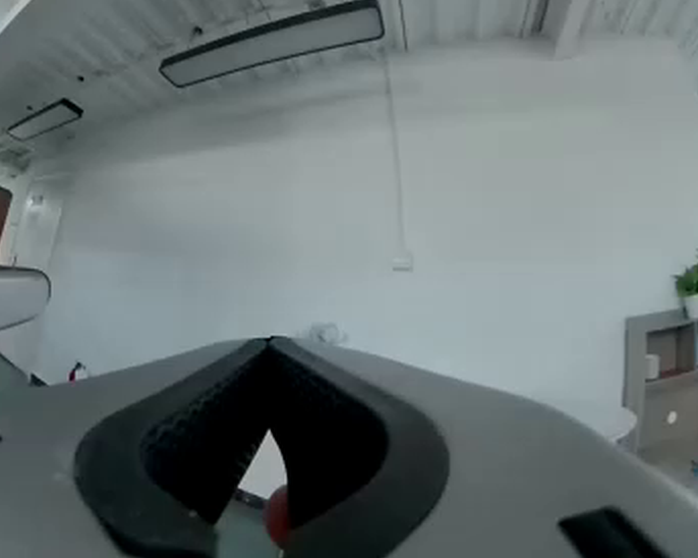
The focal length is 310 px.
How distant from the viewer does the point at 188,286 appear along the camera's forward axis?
5.525 ft

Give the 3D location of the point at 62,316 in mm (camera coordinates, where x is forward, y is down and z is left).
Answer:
(1875, 473, 2216)

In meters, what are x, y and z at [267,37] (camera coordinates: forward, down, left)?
(1.032, -1.038, 0.316)

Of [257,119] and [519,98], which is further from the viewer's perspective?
[257,119]

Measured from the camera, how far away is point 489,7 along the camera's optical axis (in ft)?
4.071

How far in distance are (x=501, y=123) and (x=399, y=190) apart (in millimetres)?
656

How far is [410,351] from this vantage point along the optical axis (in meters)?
1.439

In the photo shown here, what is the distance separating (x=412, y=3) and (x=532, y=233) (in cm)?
130.1

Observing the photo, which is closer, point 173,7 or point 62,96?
point 173,7

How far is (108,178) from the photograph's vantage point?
195.4 centimetres

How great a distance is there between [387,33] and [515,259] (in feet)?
4.581

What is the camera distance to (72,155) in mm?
2139

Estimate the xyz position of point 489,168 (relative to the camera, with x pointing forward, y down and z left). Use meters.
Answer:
(1.443, -0.502, -0.710)

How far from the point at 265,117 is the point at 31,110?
253.4 cm

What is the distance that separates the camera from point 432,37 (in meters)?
1.483

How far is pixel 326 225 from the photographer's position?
5.148ft

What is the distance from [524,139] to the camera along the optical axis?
1.420 metres

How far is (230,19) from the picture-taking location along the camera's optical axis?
1198 millimetres

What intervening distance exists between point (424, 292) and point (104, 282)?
2.091 m

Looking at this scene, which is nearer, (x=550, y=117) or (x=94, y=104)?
(x=550, y=117)

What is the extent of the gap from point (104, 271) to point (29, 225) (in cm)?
164.6
